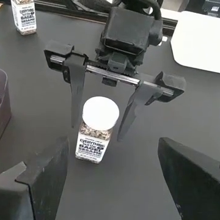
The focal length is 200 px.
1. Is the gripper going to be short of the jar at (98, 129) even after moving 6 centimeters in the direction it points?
yes
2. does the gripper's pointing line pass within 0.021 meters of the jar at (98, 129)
no
